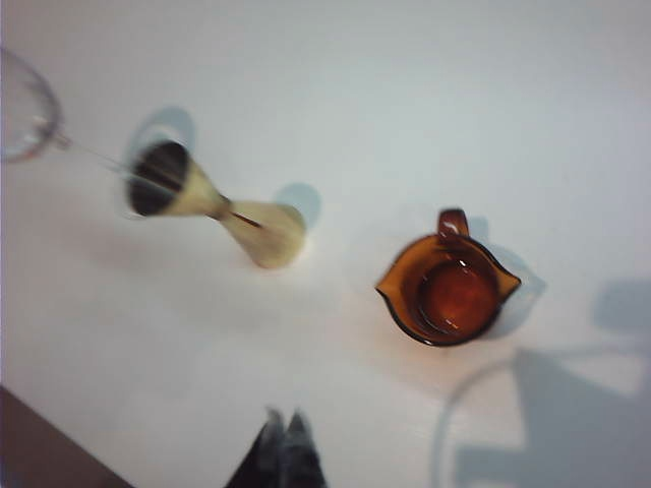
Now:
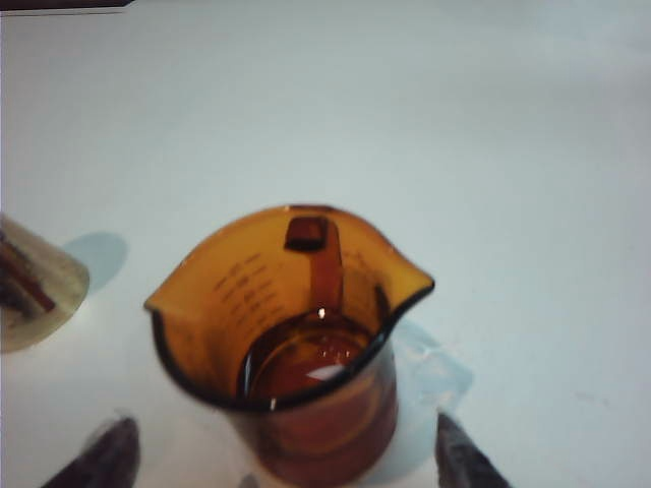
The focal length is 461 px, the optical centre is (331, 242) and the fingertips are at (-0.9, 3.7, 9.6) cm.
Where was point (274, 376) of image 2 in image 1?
[432, 290]
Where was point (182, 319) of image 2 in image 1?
[394, 291]
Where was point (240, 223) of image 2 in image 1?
[415, 242]
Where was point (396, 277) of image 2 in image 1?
[501, 275]
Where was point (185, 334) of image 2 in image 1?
[398, 300]
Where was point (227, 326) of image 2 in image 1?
[410, 280]
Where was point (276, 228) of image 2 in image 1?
[431, 240]
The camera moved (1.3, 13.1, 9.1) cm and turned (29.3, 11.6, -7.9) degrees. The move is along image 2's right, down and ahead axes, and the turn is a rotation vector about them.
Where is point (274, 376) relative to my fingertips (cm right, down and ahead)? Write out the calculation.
Same point in image 1: (432, 290)
Lens distortion: small
With the camera's turn undone = (432, 290) rotated by (-29.3, -11.6, 7.9) degrees = (319, 573)
Disparity in y = 573 - 376 = 197 px
Pixels from centre = 573 - 242 = 331 px
Depth = (focal length * move down - pixels from centre * move ahead) / disparity = (461 * 13.1 - 331 * 9.1) / 197 = (6039.1 - 3012.1) / 197 = 3027 / 197 = 15.4 cm
Right of the camera = (x - centre x) * depth / focal length = (274 - 331) * 15.4 / 461 = -1.9 cm
Down from the camera = (y - centre y) * depth / focal length = (376 - 242) * 15.4 / 461 = 4.5 cm
From the fingertips = (right, down, depth) - fingertips = (-1.9, 4.5, 15.4) - (-0.9, 3.7, 9.6) = (-1.0, 0.8, 5.8) cm
Would closing now pinch that exact spot? no
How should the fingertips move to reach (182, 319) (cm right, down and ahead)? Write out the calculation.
Same point in image 1: (394, 291)
Lens distortion: small
With the camera's turn undone = (394, 291) rotated by (-29.3, -11.6, 7.9) degrees = (274, 572)
Disparity in y = 572 - 319 = 253 px
Pixels from centre = 572 - 242 = 330 px
Depth = (focal length * move down - pixels from centre * move ahead) / disparity = (461 * 13.1 - 330 * 9.1) / 253 = (6039.1 - 3003) / 253 = 3036.1 / 253 = 12.0 cm
Right of the camera = (x - centre x) * depth / focal length = (182 - 331) * 12.0 / 461 = -3.9 cm
Down from the camera = (y - centre y) * depth / focal length = (319 - 242) * 12.0 / 461 = 2.0 cm
From the fingertips = (right, down, depth) - fingertips = (-3.9, 2.0, 12.0) - (-0.9, 3.7, 9.6) = (-3.0, -1.7, 2.4) cm
Would closing now pinch that exact spot? no
